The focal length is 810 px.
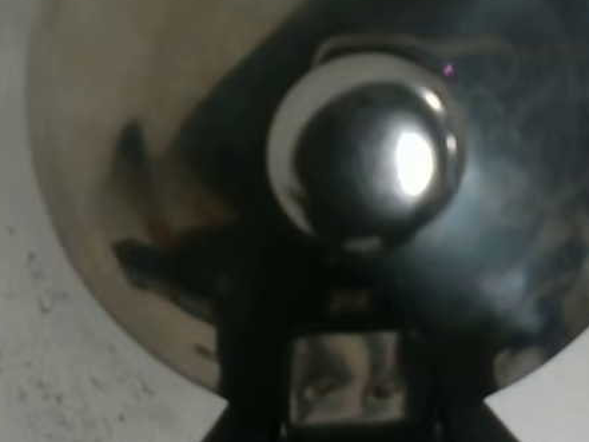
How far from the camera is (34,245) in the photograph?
0.621 feet

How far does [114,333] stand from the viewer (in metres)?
0.190

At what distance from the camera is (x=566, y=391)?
0.184 m

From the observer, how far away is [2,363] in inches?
7.53

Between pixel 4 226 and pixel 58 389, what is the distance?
3.9 cm

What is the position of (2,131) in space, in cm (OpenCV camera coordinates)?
(-6.6, -2.0, 18.8)

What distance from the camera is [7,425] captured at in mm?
192

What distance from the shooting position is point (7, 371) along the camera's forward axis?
0.191 m

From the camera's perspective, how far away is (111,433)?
191 mm

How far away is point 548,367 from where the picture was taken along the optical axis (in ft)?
0.605

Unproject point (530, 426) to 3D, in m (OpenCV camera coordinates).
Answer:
(0.054, 0.047, 0.185)

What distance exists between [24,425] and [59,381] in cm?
1.3

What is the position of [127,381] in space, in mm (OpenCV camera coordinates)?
(-38, 37, 190)

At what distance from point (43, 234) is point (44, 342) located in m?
0.025

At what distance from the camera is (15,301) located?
0.625 ft
